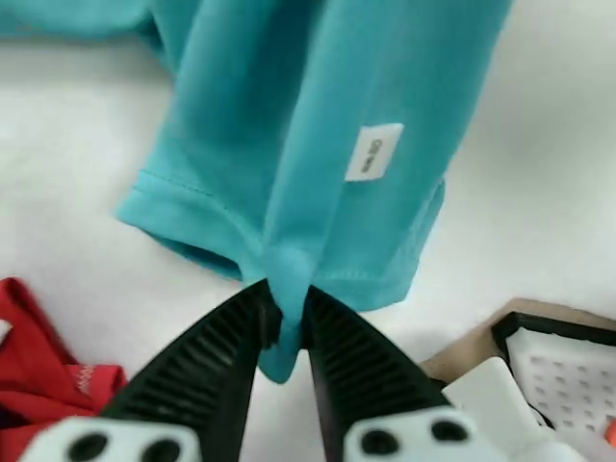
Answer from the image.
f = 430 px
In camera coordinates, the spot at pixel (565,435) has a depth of 208 millimetres.
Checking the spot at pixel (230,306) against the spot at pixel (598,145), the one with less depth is the spot at pixel (230,306).
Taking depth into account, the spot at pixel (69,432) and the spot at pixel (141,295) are 147 millimetres apart.
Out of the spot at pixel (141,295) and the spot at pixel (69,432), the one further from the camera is the spot at pixel (141,295).
